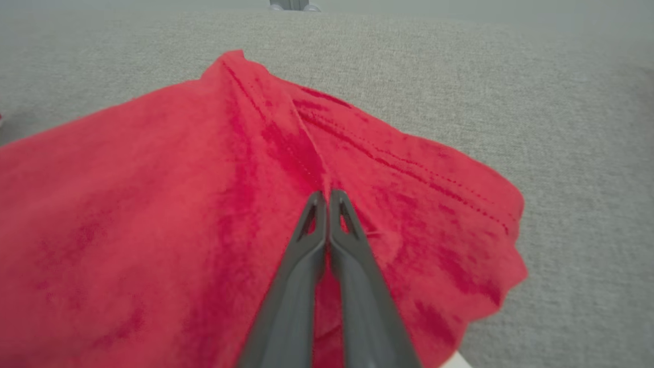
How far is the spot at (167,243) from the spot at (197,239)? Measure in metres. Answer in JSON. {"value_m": 0.012}
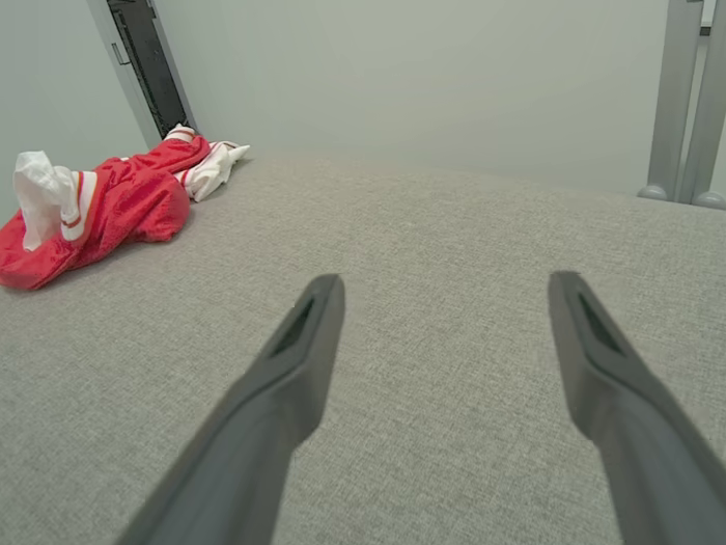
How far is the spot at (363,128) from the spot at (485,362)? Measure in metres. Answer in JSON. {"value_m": 0.703}
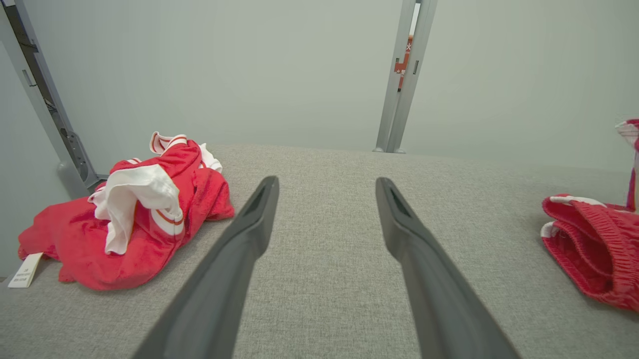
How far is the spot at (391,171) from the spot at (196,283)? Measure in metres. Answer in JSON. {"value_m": 0.349}
